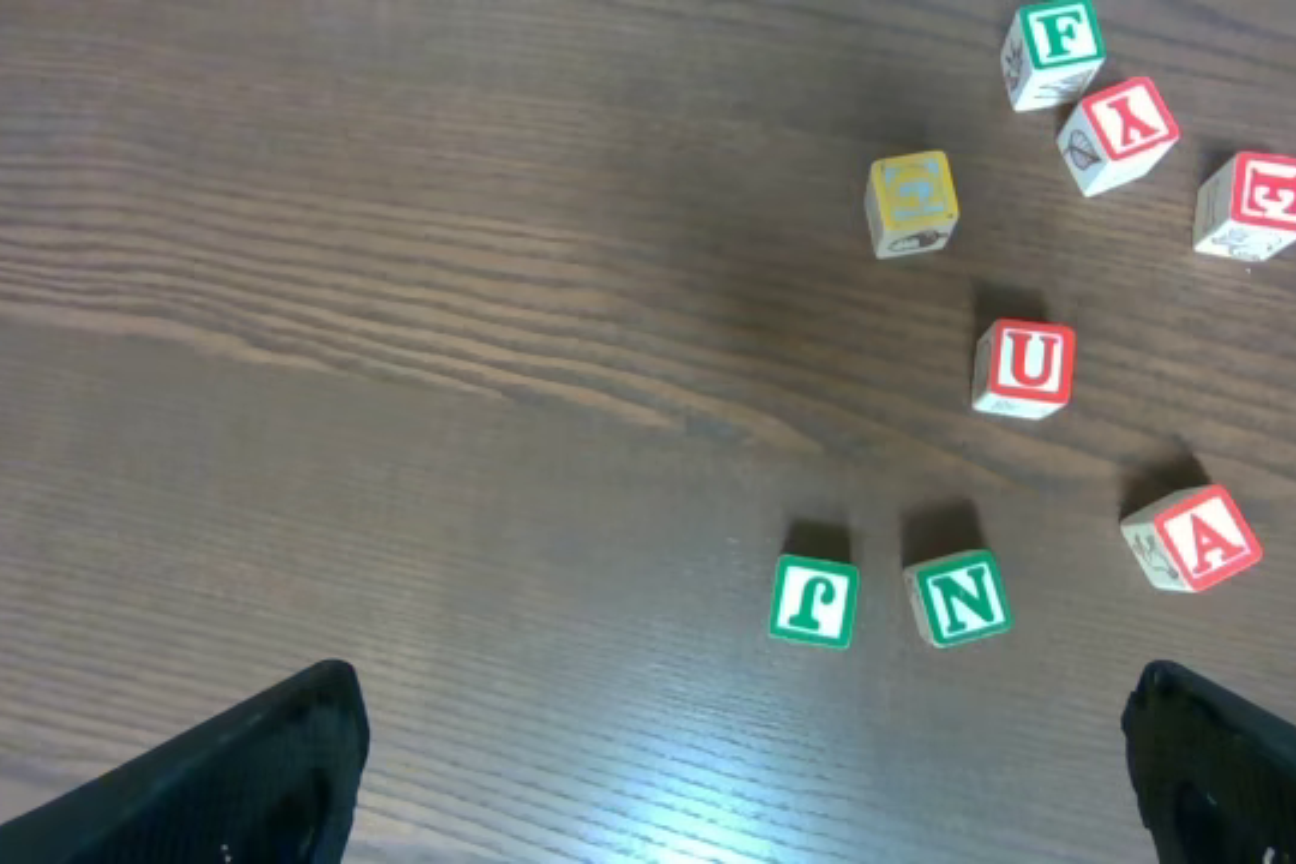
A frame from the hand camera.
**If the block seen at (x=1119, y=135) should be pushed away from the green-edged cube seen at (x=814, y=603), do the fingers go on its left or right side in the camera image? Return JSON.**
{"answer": "left"}

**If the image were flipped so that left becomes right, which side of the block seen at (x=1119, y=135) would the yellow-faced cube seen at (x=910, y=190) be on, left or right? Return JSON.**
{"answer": "right"}

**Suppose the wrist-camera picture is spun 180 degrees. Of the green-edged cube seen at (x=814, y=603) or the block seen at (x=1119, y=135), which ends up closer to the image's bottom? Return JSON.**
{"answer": "the block"}

